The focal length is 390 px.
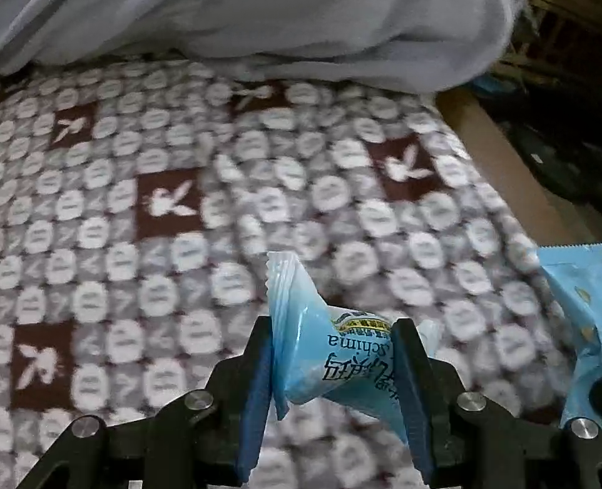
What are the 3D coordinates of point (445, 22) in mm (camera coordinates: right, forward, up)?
(116, 263, 184)

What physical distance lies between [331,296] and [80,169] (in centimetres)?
22.8

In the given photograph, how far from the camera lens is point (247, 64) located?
322 mm

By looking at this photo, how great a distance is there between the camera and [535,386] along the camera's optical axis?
182mm

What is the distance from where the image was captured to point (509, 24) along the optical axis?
27.0 centimetres

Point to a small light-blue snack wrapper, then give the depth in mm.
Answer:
[333,355], 112 mm

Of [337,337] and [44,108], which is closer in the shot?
[337,337]

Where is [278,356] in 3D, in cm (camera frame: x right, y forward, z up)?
(-0.7, 11.2, -3.3)

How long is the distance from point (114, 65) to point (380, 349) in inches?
15.38

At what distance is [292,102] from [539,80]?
3.568ft

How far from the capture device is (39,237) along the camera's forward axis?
241mm

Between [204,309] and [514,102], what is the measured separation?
1174 millimetres

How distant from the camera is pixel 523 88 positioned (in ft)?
3.193

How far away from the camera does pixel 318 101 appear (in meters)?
0.309

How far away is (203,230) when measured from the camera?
248 mm

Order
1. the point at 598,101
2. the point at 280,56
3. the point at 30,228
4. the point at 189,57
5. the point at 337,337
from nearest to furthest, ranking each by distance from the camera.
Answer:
1. the point at 337,337
2. the point at 30,228
3. the point at 280,56
4. the point at 189,57
5. the point at 598,101

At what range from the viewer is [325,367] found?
0.111 metres

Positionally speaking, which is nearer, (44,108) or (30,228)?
(30,228)

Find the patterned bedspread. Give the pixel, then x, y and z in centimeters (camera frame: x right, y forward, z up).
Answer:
(89,236), at (-15.1, 24.6, 0.5)
